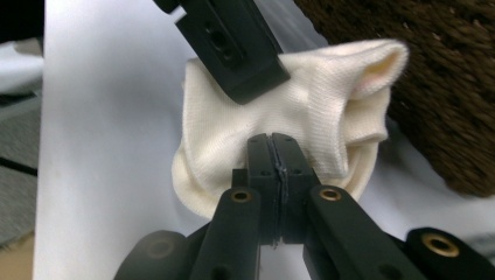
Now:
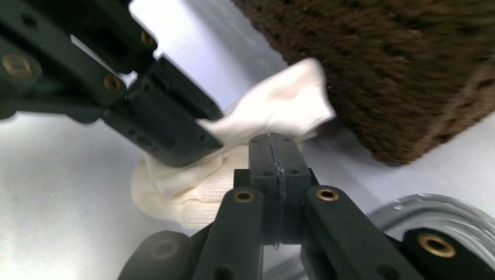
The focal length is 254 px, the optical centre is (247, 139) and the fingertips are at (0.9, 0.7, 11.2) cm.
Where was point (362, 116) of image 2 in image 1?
[445, 139]
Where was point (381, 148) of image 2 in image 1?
[462, 177]
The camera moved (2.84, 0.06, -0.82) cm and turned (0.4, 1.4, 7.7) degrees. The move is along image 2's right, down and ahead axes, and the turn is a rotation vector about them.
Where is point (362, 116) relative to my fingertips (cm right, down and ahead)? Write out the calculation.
Same point in image 1: (445, 139)
Lens distortion: small
With the camera's turn undone = (445, 139) rotated by (-0.4, -1.4, -7.7) degrees = (434, 115)
Disparity in x = 434 − 362 = 72 px
Pixels from centre = 434 − 247 = 187 px
Depth = (focal length × move right − pixels from centre × move ahead) / disparity = (254 × 2.84 − 187 × (-0.82)) / 72 = (721.36 − (-153.34)) / 72 = 874.7 / 72 = 12.1 cm
Right of the camera = (x − centre x) × depth / focal length = (362 − 247) × 12.1 / 254 = 5.5 cm
Down from the camera = (y − centre y) × depth / focal length = (116 − 139) × 12.1 / 254 = -1.1 cm
Offset = (right, down, depth) − fingertips = (5.5, -1.1, 12.1) − (0.9, 0.7, 11.2) = (4.6, -1.8, 0.9) cm
Between the fingers? maybe
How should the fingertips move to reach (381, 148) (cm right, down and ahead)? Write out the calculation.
Same point in image 1: (462, 177)
Lens distortion: small
With the camera's turn undone = (462, 177) rotated by (-0.4, -1.4, -7.7) degrees = (455, 150)
Disparity in x = 455 − 381 = 74 px
Pixels from centre = 455 − 247 = 208 px
Depth = (focal length × move right − pixels from centre × move ahead) / disparity = (254 × 2.84 − 208 × (-0.82)) / 74 = (721.36 − (-170.56)) / 74 = 891.92 / 74 = 12.1 cm
Right of the camera = (x − centre x) × depth / focal length = (381 − 247) × 12.1 / 254 = 6.4 cm
Down from the camera = (y − centre y) × depth / focal length = (148 − 139) × 12.1 / 254 = 0.4 cm
Offset = (right, down, depth) − fingertips = (6.4, 0.4, 12.1) − (0.9, 0.7, 11.2) = (5.5, -0.3, 0.9) cm
Between the fingers? no
